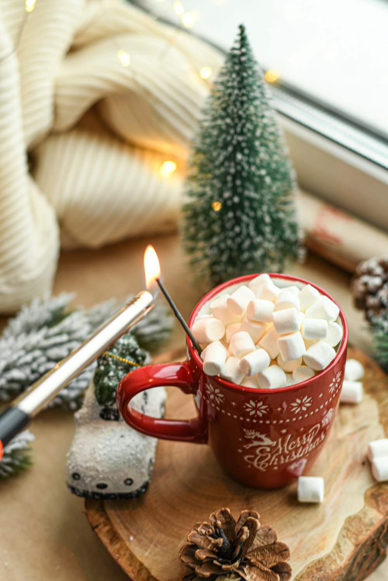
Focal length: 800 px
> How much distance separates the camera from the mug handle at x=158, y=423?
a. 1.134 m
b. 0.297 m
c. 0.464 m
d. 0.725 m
c.
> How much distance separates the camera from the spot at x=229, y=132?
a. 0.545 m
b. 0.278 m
a.
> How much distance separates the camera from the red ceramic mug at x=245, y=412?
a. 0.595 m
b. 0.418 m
b.
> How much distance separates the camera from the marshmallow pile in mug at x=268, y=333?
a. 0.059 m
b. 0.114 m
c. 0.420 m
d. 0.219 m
c.
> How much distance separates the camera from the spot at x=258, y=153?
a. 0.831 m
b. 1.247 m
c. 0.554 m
c.
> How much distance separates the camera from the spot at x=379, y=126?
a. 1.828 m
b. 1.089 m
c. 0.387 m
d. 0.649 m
d.
